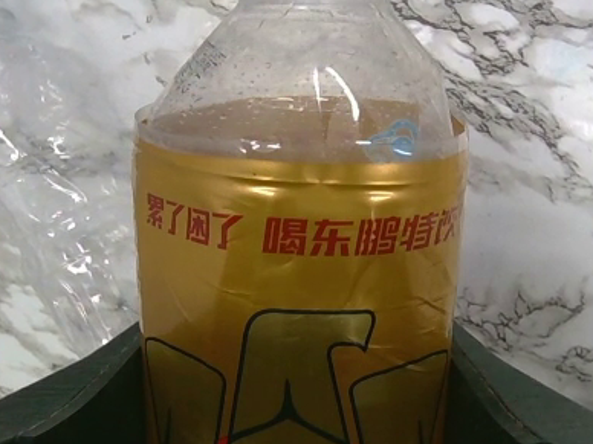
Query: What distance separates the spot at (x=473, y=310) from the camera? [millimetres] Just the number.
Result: 280
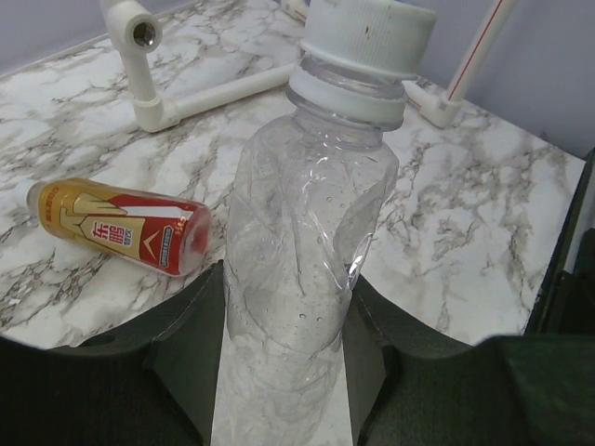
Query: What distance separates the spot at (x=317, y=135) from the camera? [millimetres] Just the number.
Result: 94
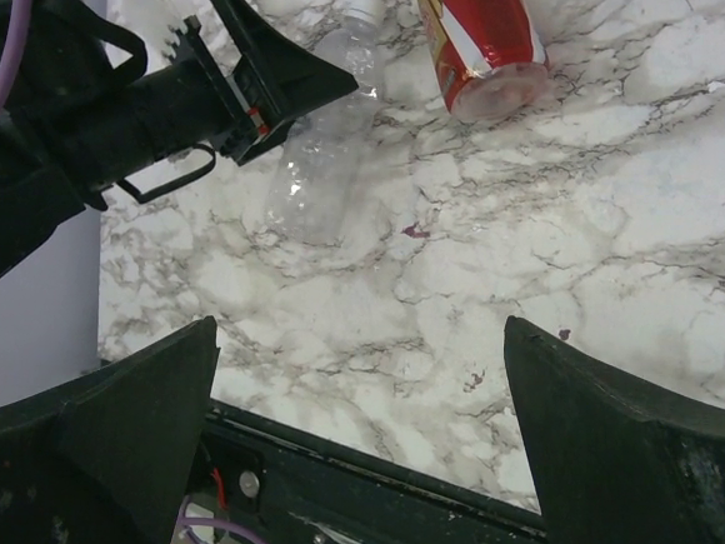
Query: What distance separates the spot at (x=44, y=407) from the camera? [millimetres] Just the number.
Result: 87
